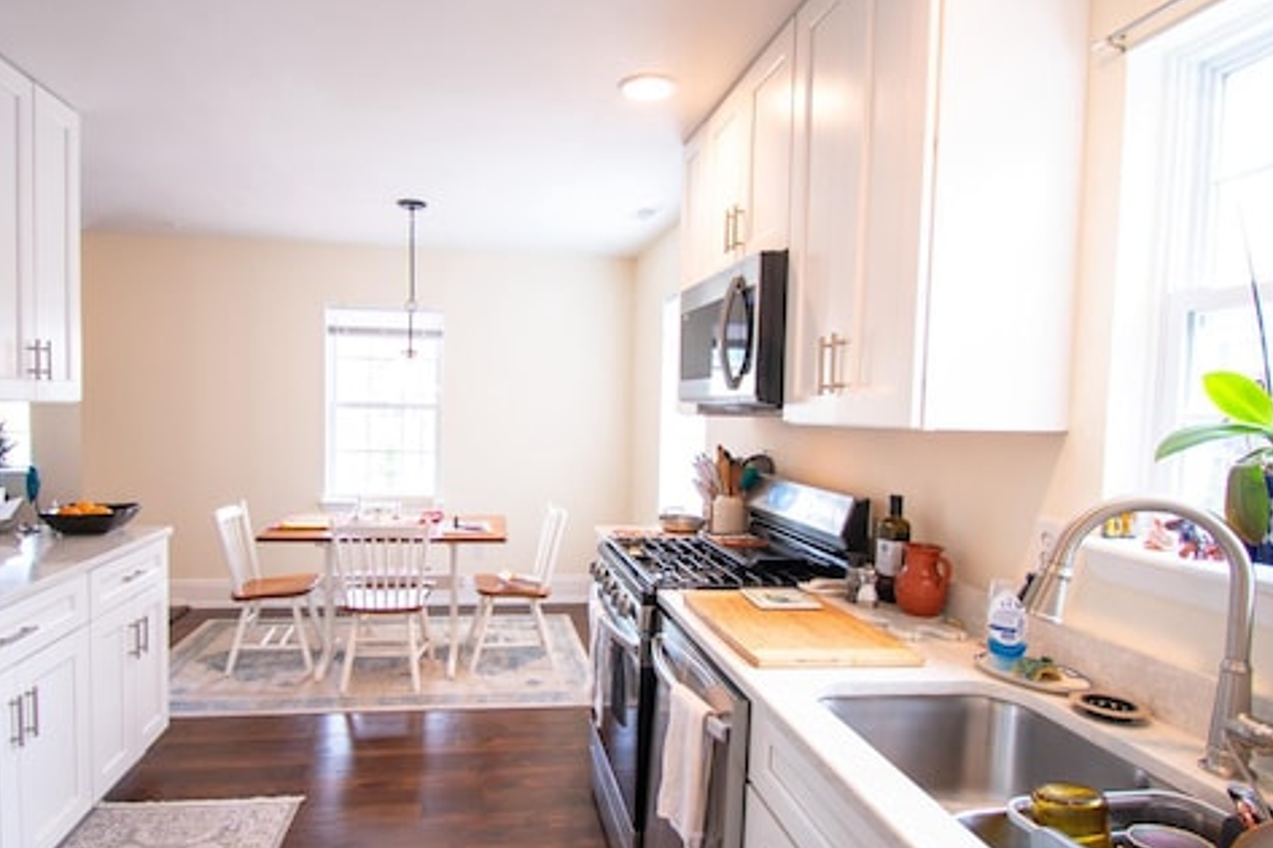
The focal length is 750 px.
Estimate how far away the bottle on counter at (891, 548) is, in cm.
190.7
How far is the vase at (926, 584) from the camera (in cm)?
178.7
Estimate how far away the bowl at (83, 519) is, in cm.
282.0
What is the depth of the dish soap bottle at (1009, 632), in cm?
143.8
